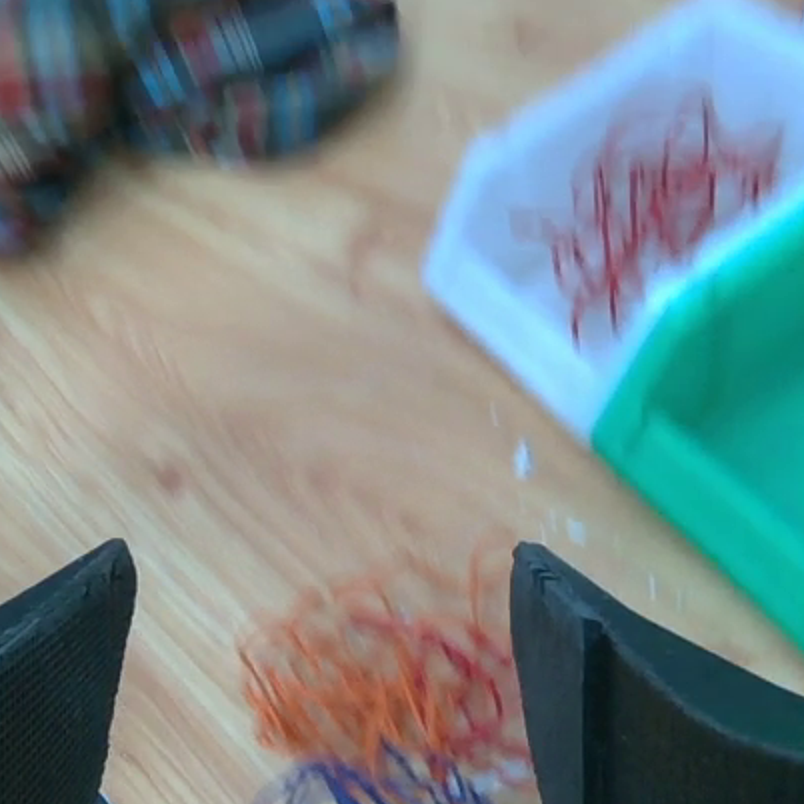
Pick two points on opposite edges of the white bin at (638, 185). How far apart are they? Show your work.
Actual size ≈ 18.8 cm
Edge pixels: (479, 341), (800, 29)
Size in pixels = √((800 − 479)² + (341 − 29)²) = 448 px
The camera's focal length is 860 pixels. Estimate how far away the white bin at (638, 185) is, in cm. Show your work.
Depth = focal length × actual size / size in pixels = 860 × 18.8 / 448 = 36.1 cm
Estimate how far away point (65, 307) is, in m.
0.518
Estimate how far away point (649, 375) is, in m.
0.317
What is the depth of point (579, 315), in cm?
40.3
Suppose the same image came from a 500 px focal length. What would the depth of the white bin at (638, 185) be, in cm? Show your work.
Depth = focal length × actual size / size in pixels = 500 × 18.8 / 448 = 21.0 cm
